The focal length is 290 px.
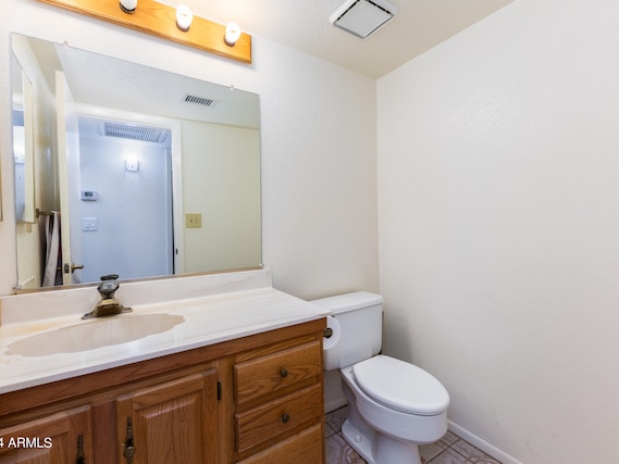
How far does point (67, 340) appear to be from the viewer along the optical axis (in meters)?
1.04

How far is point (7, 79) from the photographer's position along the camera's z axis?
42.0 inches

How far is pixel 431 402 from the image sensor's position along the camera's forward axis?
119 centimetres

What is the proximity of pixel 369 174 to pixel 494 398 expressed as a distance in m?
1.45

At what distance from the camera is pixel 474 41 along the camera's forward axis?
4.73 ft

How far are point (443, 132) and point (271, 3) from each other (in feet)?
3.52

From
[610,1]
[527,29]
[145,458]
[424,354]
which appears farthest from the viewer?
[424,354]

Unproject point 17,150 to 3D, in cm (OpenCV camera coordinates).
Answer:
(-104, -29, 109)

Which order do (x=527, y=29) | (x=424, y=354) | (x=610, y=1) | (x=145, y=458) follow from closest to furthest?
(x=145, y=458) → (x=610, y=1) → (x=527, y=29) → (x=424, y=354)

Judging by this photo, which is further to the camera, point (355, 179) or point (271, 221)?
point (355, 179)

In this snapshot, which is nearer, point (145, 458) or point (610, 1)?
point (145, 458)

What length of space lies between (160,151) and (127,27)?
51 cm

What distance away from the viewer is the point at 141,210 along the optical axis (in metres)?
1.35

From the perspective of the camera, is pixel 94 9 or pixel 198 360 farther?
pixel 94 9

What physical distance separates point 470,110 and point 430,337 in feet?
4.23

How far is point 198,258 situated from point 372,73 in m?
1.61

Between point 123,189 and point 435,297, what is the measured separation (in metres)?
1.69

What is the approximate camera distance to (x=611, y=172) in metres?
1.04

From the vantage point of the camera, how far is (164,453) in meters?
0.85

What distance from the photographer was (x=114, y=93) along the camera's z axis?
1273 mm

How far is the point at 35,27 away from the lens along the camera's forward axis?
1118 mm

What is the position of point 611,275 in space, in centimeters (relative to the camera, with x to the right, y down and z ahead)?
(115, 16, 105)

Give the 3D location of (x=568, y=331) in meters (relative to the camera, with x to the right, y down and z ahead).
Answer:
(1.08, 0.42, 1.16)
